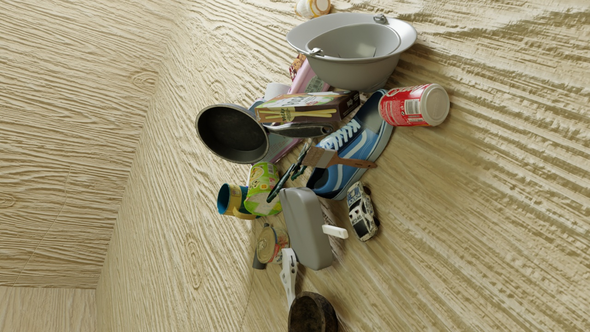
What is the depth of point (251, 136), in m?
0.952
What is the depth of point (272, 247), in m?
0.976
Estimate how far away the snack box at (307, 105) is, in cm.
84.7
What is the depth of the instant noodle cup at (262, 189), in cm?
104.1
